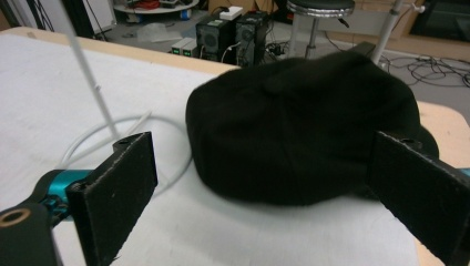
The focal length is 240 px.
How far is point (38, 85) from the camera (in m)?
0.371
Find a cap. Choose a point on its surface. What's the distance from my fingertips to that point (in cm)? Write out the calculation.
Where the fingertips would meet: pixel (254, 146), depth ≈ 11.2 cm
Cap: pixel (302, 128), depth ≈ 20.9 cm
Forward = object depth - fingertip depth = 20.9 - 11.2 = 9.7 cm
Right of the fingertips ≈ 4.9 cm
Down from the fingertips ≈ -1.1 cm
Distance = √(forward² + right² + down²) = √(9.7² + 4.9² + (-1.1)²) = 10.9 cm
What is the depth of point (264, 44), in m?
1.836
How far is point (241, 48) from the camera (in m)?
1.682
